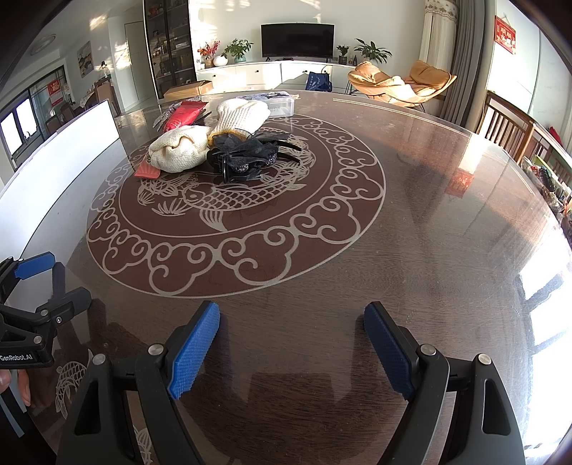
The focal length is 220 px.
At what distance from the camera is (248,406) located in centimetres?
8.9

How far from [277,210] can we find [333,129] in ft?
0.611

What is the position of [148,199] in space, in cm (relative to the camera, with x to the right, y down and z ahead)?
(-14.3, -4.7, 18.9)

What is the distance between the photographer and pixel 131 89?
253.6 cm

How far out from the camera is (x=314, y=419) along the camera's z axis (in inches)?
3.32

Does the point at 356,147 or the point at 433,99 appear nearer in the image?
the point at 356,147

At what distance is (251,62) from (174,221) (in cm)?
296.5

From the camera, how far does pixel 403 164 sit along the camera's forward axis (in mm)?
224

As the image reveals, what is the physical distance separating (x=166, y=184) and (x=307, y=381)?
22.1 centimetres

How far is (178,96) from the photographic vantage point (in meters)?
2.100

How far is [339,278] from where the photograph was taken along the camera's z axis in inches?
5.33

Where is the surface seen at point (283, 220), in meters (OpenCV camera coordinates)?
(-0.005, -0.019, 0.166)

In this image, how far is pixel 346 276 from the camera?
0.136 meters

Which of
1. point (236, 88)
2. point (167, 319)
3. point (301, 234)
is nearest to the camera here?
point (167, 319)

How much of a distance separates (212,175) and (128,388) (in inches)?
7.82

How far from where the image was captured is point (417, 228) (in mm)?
162

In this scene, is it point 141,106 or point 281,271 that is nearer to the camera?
point 281,271

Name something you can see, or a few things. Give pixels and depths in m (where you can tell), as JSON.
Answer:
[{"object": "clear box", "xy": [277, 100]}, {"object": "black clip", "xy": [247, 157], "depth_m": 0.185}]
